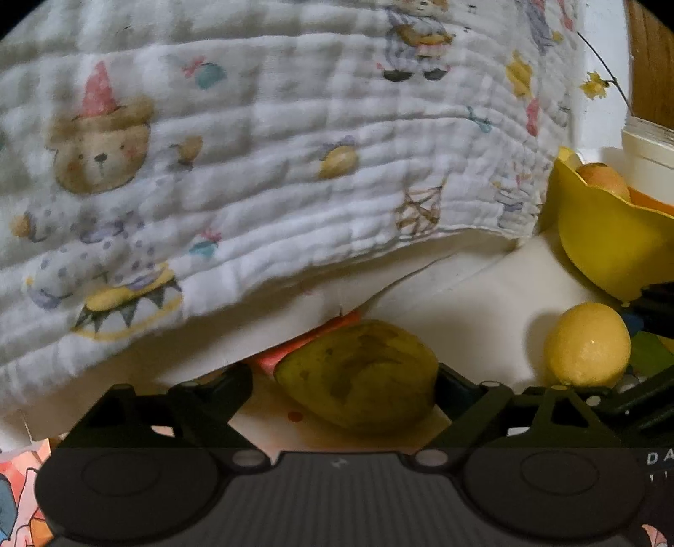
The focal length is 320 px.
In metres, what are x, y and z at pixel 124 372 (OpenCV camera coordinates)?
(-0.082, 0.031, 0.096)

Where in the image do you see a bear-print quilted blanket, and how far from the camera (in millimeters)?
(252,147), 85 millimeters

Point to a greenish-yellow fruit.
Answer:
[358, 374]

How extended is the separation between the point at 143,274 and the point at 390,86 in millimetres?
108

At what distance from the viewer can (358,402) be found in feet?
0.38

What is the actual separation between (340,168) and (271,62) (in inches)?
1.81

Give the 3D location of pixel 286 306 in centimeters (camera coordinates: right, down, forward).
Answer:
(-2.4, 0.6, 13.5)

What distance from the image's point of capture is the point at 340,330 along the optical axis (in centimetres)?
13.6

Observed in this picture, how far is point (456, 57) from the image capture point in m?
0.10

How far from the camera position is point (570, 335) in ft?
0.42

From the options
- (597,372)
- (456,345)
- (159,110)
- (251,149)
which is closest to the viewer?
(159,110)

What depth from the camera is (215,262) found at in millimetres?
94

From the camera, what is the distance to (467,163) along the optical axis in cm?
13.8

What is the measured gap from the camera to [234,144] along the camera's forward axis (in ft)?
0.27

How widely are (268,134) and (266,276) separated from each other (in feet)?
0.16

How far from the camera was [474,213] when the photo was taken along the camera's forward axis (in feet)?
0.52

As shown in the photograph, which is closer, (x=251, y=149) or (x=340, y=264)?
(x=251, y=149)

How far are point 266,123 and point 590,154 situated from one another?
311 millimetres

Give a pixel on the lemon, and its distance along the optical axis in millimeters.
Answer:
(587,343), 119 millimeters

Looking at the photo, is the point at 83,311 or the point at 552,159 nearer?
the point at 83,311
